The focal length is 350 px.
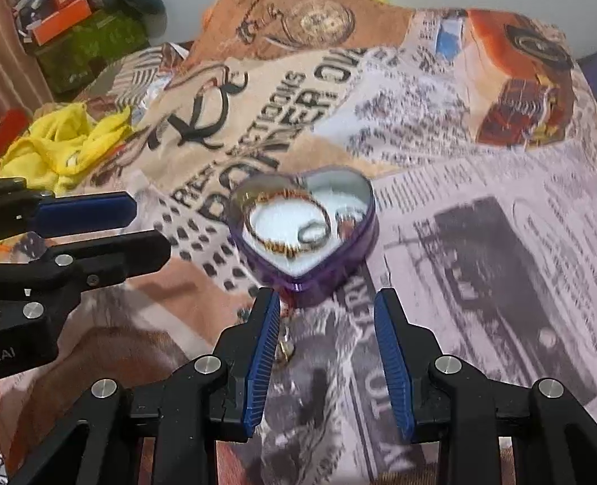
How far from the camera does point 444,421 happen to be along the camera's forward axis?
6.5cm

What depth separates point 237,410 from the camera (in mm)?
70

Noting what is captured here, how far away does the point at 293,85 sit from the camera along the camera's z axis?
0.35 metres

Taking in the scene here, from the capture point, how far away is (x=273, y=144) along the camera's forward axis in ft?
0.95

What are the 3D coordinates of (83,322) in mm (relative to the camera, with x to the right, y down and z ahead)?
(-135, 52, 184)

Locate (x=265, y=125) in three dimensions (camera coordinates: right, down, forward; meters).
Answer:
(-0.034, -0.115, 0.329)

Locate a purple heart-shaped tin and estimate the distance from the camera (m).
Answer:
[333,273], 0.205 m

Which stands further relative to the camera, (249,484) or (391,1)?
(391,1)

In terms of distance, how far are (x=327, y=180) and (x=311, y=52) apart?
219 millimetres

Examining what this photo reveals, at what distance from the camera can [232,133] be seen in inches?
12.98

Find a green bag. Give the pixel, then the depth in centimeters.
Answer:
(86,32), 110.5 centimeters

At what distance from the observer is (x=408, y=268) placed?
0.21 m

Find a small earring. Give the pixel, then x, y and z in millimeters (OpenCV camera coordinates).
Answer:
[286,348], at (-7, 60, 191)

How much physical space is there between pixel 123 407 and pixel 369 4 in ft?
2.64

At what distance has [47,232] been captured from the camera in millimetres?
130

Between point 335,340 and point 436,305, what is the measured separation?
0.06 meters

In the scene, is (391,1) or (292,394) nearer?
(292,394)

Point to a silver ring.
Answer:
(310,232)

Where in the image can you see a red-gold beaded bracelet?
(276,245)

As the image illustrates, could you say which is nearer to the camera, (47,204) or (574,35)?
(47,204)

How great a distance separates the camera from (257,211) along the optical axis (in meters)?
0.24
